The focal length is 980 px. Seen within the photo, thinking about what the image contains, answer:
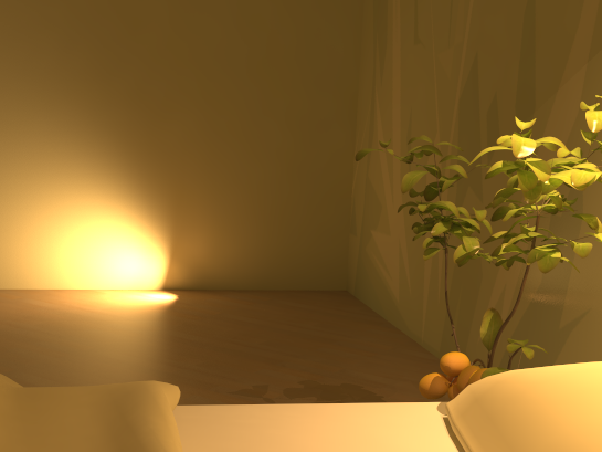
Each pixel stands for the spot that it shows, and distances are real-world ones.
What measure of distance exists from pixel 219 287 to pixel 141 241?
0.43 meters

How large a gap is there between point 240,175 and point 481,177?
5.00 ft

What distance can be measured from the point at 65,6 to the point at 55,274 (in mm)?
1192

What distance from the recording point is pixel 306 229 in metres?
4.64

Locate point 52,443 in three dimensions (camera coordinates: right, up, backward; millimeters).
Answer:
(-358, -315, -1376)

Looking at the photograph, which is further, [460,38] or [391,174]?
[391,174]

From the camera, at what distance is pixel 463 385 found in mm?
2064

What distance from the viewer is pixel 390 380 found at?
327cm

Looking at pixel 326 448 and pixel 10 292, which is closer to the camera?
pixel 326 448

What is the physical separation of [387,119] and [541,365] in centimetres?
163

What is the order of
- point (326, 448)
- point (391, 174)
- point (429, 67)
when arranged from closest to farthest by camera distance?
point (326, 448) < point (429, 67) < point (391, 174)

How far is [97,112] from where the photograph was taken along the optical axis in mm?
4338

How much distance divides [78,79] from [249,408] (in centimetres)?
291

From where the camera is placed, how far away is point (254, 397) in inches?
118

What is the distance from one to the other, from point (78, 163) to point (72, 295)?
597mm

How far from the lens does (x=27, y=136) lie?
14.0 ft

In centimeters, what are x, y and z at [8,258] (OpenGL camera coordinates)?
(-132, -14, -433)

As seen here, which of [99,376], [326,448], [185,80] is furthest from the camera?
[185,80]

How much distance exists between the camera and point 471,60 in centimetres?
338

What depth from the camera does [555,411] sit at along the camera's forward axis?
1390mm

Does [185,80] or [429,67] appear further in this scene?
[185,80]

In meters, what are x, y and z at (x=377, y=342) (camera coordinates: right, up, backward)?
(0.29, -0.44, -3.78)

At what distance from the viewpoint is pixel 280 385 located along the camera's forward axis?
3146 mm
